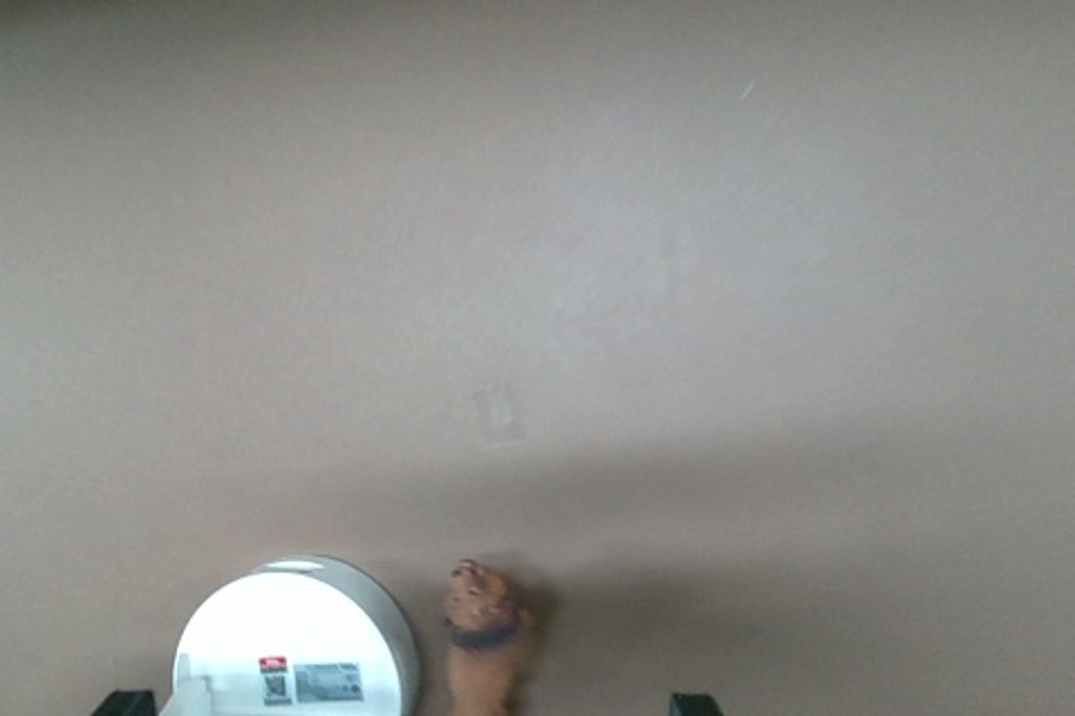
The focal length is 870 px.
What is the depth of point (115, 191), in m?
0.461
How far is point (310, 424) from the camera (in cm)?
44.7
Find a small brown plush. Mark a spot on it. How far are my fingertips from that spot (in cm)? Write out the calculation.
Where the fingertips would meet: pixel (416, 713), depth ≈ 16.4 cm
Small brown plush: pixel (491, 627), depth ≈ 36.8 cm
Forward = object depth - fingertip depth = 36.8 - 16.4 = 20.4 cm
Right of the fingertips ≈ 1.9 cm
Down from the fingertips ≈ 4.0 cm
Total distance = √(forward² + right² + down²) = √(20.4² + 1.9² + 4.0²) = 20.9 cm
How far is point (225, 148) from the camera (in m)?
0.450
